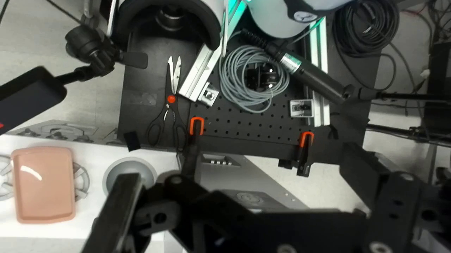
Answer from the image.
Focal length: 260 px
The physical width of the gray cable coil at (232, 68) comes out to 13.3 centimetres.
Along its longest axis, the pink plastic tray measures 22.3 centimetres.
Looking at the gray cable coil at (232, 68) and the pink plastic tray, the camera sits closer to the gray cable coil.
